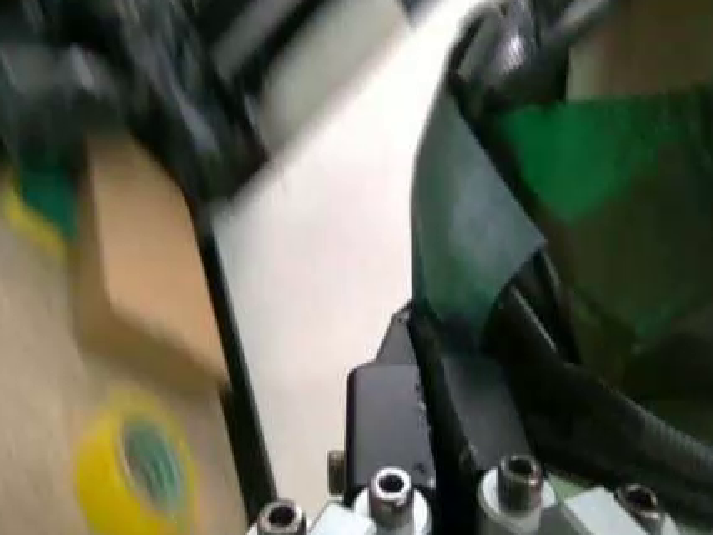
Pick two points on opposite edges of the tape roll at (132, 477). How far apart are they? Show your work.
Actual size ≈ 11.7 cm
Endpoints: (75, 476), (192, 480)
Size in the image = √((192 - 75)² + (480 - 476)²) = 117 px
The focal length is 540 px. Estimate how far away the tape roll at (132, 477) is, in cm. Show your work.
Distance from the camera = focal length × actual size / size in the image = 540 × 11.7 / 117 = 54.0 cm
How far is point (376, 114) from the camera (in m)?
0.823
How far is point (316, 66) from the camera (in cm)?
116.8
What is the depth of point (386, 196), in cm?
76.7
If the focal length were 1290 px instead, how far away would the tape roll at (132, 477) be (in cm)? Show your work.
Distance from the camera = focal length × actual size / size in the image = 1290 × 11.7 / 117 = 129.0 cm
